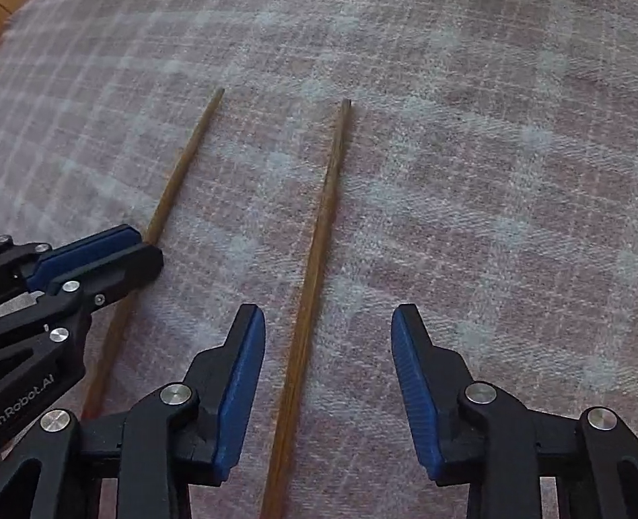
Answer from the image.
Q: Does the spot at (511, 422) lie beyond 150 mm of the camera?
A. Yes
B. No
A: B. No
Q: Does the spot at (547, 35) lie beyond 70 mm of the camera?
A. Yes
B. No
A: A. Yes
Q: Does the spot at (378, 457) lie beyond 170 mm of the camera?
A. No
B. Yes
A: A. No
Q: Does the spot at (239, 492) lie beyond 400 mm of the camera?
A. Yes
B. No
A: B. No
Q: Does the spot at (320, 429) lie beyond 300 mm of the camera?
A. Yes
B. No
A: B. No
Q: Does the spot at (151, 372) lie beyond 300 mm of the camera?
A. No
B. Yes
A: A. No
